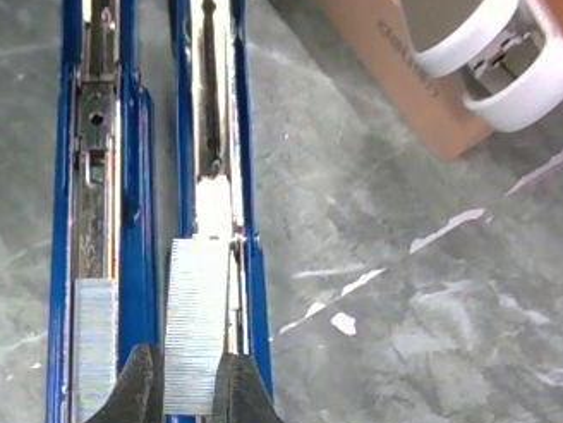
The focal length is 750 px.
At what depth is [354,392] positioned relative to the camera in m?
0.241

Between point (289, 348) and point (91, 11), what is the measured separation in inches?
5.07

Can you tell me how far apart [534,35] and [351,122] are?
3.21 inches

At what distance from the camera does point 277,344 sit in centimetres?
24.3

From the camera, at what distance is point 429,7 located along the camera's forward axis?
0.208 metres

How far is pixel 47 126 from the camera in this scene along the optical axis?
259 mm

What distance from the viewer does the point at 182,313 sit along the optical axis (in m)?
0.155

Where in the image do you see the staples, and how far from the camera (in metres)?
[196, 334], 0.153 metres

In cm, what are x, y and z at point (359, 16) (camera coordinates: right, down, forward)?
(2.6, -6.5, 26.0)

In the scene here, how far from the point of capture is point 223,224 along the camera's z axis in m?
0.231

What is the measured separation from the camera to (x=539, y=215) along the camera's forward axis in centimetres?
26.6

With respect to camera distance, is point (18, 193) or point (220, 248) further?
point (18, 193)

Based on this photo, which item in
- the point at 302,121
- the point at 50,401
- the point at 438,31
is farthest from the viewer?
the point at 302,121

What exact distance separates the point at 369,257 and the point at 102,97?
0.103 meters

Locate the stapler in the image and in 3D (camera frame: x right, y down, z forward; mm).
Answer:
(136, 128), at (-48, -27, 244)

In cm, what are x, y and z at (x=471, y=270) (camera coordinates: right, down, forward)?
(6.4, 2.1, 25.8)

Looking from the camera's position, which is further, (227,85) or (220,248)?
(227,85)

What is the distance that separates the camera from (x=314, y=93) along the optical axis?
27.2 centimetres

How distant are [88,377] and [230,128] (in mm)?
90
